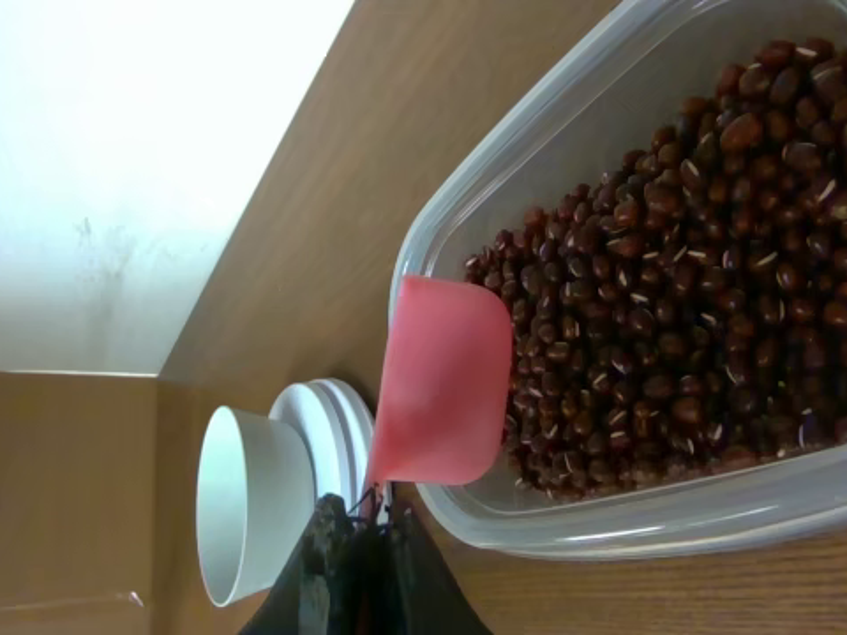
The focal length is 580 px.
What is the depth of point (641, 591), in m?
0.196
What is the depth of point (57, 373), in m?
1.111
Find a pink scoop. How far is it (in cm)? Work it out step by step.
Pixel: (447, 367)
Edges: (430, 483), (460, 284)
Size in pixels = √((460 − 430)² + (483 − 284)²) = 201 px
Physical size ≈ 4.0 cm
Depth = focal length × physical size ÷ size in pixels = 580 × 4.0 ÷ 201 = 11.5 cm
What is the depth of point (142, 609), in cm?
99.9
